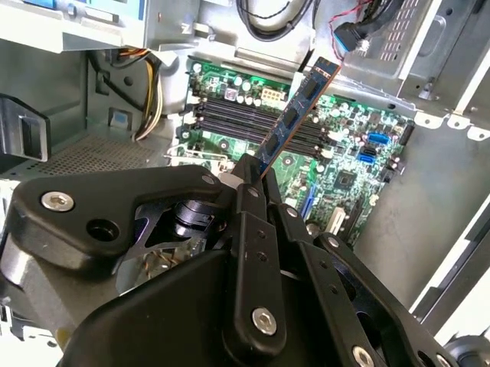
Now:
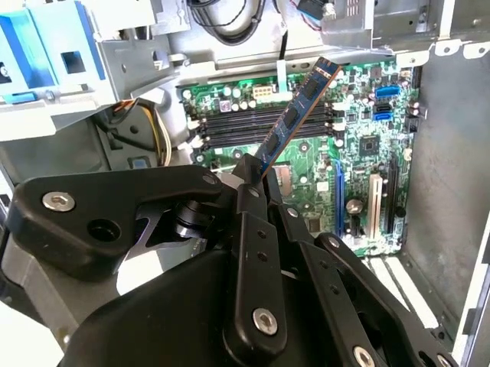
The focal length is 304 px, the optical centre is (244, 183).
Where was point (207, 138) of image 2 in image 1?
[201, 119]
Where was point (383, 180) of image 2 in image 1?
[346, 216]
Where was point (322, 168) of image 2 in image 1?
[296, 186]
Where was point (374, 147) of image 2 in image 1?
[348, 183]
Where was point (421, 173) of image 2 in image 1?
[378, 221]
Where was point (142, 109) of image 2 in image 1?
[146, 64]
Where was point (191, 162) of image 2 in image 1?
[174, 136]
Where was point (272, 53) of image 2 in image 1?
[292, 63]
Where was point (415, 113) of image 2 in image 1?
[393, 166]
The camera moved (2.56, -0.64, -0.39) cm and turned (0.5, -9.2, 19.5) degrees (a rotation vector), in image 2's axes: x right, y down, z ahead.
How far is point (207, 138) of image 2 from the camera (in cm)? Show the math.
Match in image 1: (201, 119)
Lens distortion: small
Corrected for the turn = (201, 119) rotated by (-0.5, 9.2, -19.5) degrees = (231, 132)
Disparity in x = 231 - 207 = 24 px
Pixels from centre = 231 - 244 = -13 px
Depth = (focal length × move right - pixels from centre × move ahead) / disparity = (304 × 2.56 - (-13) × (-0.39)) / 24 = (778.24 - 5.07) / 24 = 773.17 / 24 = 32.2 cm
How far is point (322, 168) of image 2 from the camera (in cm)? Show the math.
Match in image 1: (296, 186)
Lens distortion: small
Corrected for the turn = (296, 186) rotated by (-0.5, 9.2, -19.5) degrees = (346, 162)
Disparity in x = 346 - 322 = 24 px
Pixels from centre = 346 - 244 = 102 px
Depth = (focal length × move right - pixels from centre × move ahead) / disparity = (304 × 2.56 - 102 × (-0.39)) / 24 = (778.24 - (-39.78)) / 24 = 818.02 / 24 = 34.1 cm
